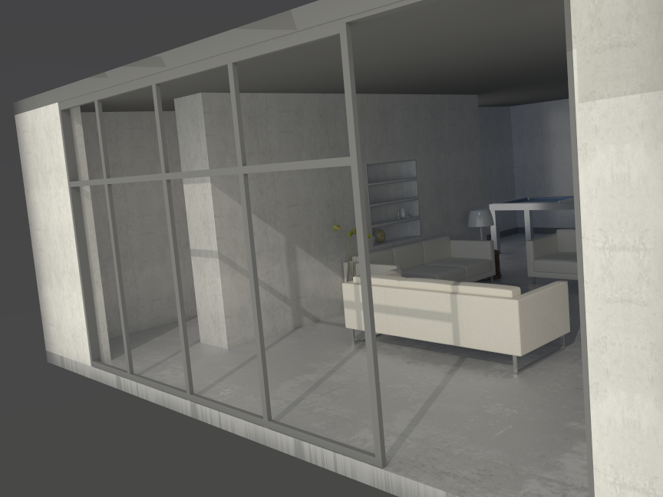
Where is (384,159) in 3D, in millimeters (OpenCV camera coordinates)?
(639, -1088, 8248)

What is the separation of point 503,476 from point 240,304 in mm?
3708

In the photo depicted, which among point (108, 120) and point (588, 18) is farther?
point (108, 120)

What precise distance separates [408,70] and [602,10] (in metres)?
3.61

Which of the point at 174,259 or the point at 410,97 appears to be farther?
the point at 410,97

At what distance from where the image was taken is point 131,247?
7.76 meters

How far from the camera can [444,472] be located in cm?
378

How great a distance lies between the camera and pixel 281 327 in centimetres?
721

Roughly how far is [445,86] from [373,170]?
1345 millimetres

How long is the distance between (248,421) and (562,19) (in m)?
3.36

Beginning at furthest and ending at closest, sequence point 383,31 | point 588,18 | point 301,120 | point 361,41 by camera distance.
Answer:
point 301,120, point 361,41, point 383,31, point 588,18

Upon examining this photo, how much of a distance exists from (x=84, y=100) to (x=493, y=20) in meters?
3.60

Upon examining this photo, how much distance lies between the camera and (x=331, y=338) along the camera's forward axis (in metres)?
6.79

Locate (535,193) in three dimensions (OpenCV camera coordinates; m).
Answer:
(3.94, -1.06, 13.13)

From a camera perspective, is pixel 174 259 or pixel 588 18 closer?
pixel 588 18

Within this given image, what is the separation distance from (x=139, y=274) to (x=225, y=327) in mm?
1688

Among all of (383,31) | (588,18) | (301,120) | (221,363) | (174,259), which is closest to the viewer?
(588,18)

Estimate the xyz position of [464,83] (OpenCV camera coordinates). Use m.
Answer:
(1.54, -1.91, 7.82)

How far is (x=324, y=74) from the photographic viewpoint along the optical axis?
5.88 m

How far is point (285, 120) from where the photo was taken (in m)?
7.15

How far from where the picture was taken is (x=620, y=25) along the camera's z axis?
256 centimetres

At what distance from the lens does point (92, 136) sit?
291 inches

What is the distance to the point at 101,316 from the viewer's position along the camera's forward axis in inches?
260
